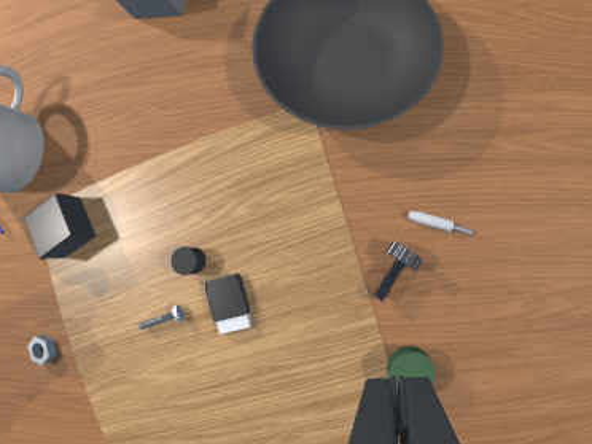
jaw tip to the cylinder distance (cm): 23.5
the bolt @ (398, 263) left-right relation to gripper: right
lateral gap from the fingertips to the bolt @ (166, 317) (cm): 17.1 left
